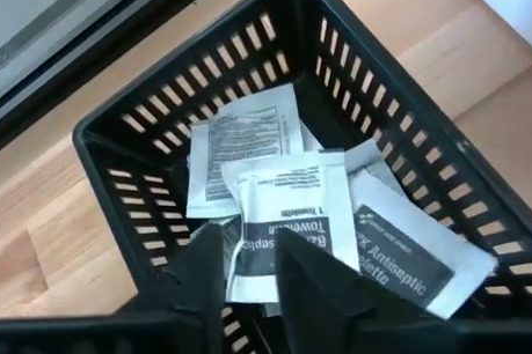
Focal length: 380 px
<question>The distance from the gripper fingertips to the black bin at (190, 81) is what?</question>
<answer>7.8 centimetres.</answer>
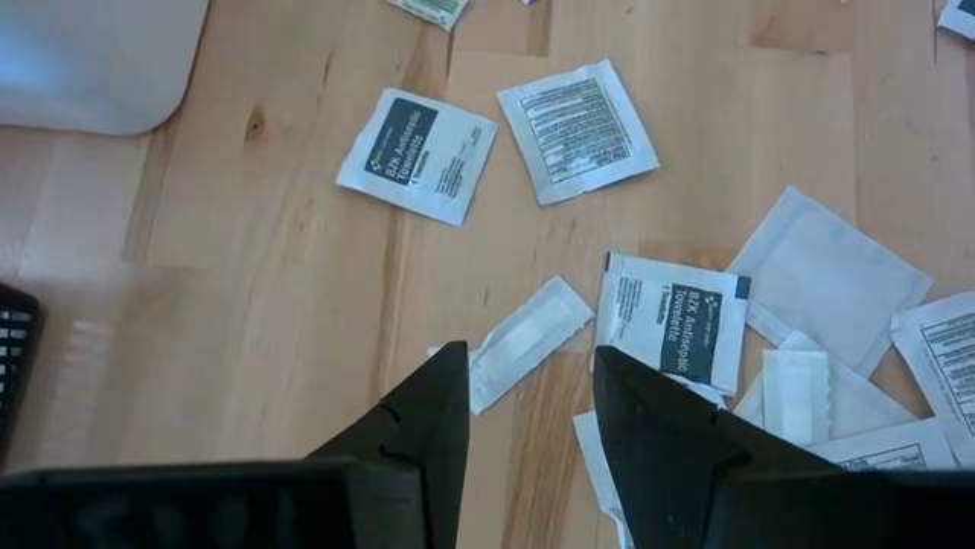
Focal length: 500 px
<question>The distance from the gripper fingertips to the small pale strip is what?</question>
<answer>8.5 centimetres.</answer>
